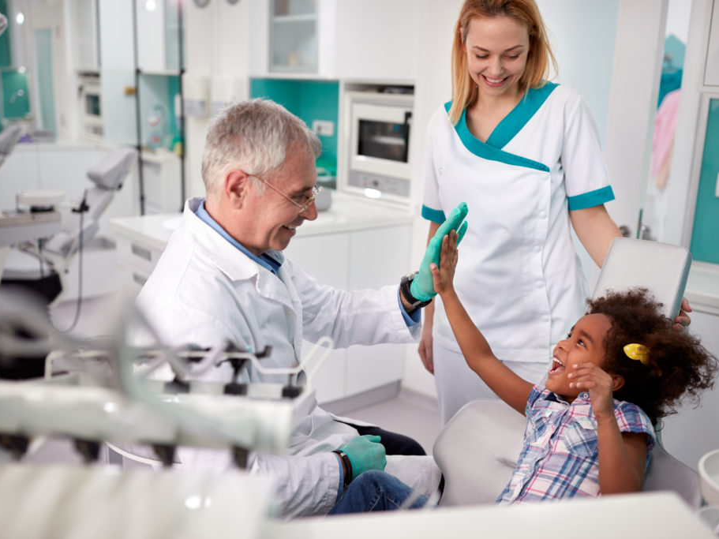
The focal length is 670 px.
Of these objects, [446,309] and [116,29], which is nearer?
[446,309]

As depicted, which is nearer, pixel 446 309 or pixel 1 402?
pixel 1 402

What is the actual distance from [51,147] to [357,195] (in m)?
2.10

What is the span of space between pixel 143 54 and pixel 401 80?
2028 millimetres

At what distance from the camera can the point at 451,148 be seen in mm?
1764

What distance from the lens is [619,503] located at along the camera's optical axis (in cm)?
61

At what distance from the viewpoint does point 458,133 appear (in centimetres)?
176

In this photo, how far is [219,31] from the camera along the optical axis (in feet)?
11.9

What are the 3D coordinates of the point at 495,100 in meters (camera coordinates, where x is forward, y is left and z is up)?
(1.72, -0.35, 0.43)

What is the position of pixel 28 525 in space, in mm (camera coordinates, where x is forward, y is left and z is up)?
(528, 258, -200)

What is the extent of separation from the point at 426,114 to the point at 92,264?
247 cm

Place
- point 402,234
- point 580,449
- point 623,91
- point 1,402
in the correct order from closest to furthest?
1. point 1,402
2. point 580,449
3. point 623,91
4. point 402,234

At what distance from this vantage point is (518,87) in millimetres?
1706

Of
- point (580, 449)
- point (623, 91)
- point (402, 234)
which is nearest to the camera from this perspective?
point (580, 449)

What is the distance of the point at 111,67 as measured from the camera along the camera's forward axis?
412cm

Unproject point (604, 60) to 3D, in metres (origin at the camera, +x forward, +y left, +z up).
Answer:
(2.35, -0.86, 0.73)

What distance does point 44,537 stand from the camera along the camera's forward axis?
0.52 metres

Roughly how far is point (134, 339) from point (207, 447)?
53 centimetres

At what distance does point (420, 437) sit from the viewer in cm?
275

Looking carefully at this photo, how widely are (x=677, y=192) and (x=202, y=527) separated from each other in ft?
7.54

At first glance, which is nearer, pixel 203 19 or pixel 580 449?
pixel 580 449

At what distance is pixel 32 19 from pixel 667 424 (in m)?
3.82

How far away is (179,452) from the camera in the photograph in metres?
1.19
